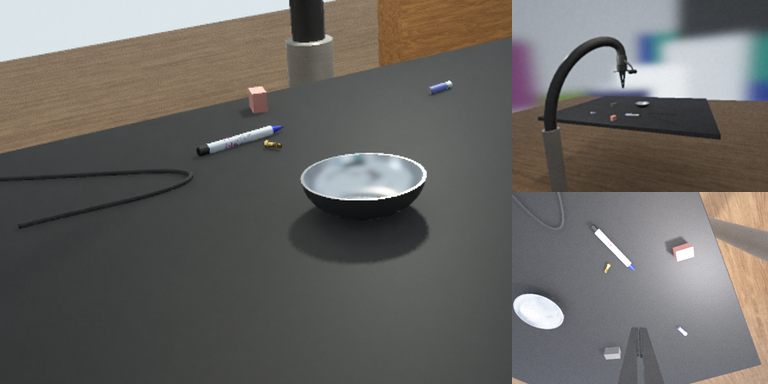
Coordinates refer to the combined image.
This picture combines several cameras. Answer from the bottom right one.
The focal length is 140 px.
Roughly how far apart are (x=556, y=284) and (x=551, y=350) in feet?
1.05

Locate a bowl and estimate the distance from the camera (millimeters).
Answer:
(539,310), 397 millimeters

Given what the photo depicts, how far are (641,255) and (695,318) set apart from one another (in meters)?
0.27

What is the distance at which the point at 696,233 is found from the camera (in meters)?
0.30

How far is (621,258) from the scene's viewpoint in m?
0.31

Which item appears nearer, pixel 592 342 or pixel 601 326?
pixel 601 326

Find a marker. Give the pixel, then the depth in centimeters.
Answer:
[611,246], 29.8 centimeters

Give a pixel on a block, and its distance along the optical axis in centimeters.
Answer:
[683,252], 29.5 centimeters

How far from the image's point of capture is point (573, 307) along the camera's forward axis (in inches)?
15.81

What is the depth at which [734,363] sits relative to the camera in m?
0.59

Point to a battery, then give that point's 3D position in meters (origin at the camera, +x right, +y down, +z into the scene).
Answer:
(681, 330), at (0.136, 0.141, 0.457)

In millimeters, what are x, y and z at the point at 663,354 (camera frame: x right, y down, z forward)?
(91, 265, 545)

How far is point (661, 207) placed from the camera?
0.905 ft

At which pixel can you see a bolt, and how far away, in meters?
(607, 267), 0.329 meters

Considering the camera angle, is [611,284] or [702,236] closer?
[702,236]

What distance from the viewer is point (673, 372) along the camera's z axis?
62.2 centimetres

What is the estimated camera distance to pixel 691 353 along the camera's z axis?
0.55 m

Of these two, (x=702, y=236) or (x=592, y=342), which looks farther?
(x=592, y=342)

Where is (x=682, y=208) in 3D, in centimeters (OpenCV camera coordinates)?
(8.2, -15.5, 27.8)

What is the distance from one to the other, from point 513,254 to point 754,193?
4.201 feet

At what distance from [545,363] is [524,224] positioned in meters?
0.56

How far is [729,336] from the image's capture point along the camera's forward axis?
49.4 cm
